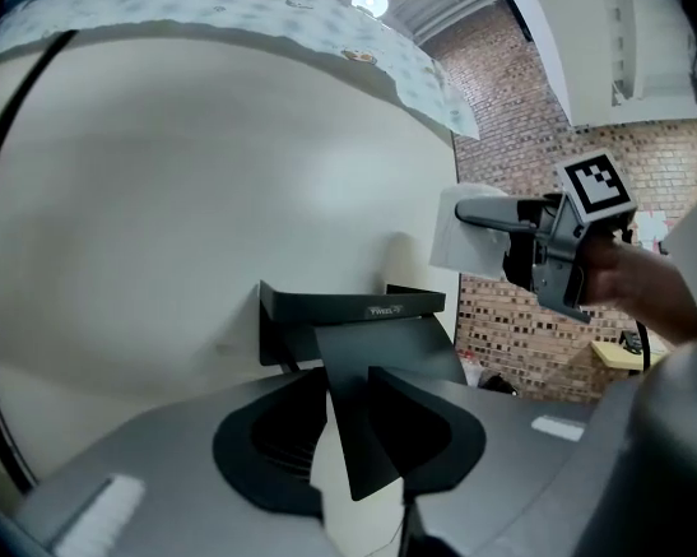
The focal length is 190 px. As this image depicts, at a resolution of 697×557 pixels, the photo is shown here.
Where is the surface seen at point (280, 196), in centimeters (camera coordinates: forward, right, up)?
(20.7, -7.9, 9.5)

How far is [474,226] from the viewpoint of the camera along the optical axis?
0.187 m

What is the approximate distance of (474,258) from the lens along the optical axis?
195 mm

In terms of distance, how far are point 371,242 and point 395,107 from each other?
296 millimetres

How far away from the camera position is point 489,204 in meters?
0.162

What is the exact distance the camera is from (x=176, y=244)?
0.504 feet

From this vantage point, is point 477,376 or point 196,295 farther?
point 477,376

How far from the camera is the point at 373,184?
273 mm

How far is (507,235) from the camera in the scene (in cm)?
18.4

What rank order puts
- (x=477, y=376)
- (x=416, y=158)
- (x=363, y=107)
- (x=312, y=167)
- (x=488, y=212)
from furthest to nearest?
(x=477, y=376), (x=416, y=158), (x=363, y=107), (x=312, y=167), (x=488, y=212)

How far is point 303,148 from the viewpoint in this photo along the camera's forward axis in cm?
21.7

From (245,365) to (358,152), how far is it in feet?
1.064

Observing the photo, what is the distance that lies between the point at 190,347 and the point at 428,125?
582 mm

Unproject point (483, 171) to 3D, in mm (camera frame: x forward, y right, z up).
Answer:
(1788, 1565, 1241)

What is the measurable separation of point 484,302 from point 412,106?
2.183m

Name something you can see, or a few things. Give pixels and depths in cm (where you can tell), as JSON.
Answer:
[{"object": "black paper holder", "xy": [349, 310]}, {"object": "roll", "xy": [463, 228], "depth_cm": 19.2}]

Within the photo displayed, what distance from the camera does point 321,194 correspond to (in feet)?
0.762

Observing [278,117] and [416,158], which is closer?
[278,117]
